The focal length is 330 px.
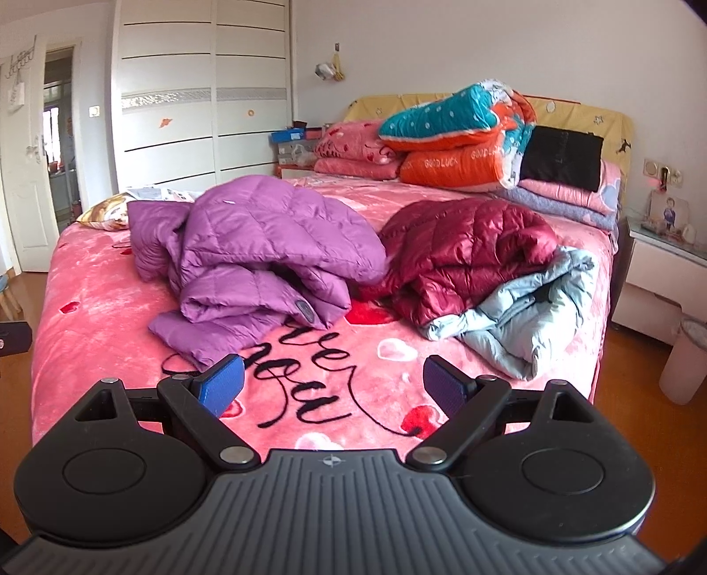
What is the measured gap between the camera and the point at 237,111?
262.2 centimetres

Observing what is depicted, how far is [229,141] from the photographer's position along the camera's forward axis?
2.670m

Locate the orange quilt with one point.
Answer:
(455, 166)

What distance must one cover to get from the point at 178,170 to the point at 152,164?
247 millimetres

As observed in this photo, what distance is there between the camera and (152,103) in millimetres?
2028

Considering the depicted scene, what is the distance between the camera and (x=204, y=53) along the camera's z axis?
85.13 inches

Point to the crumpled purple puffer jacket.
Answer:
(265, 261)

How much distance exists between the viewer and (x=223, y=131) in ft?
8.511

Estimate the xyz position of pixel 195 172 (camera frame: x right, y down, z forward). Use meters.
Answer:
(-1.367, -1.053, 2.525)

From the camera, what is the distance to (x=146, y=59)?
180.6cm

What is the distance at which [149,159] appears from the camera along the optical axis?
7.182 ft

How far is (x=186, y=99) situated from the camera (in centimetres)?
223.3

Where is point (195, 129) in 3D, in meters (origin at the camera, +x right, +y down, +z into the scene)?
(-1.377, -1.434, 2.402)
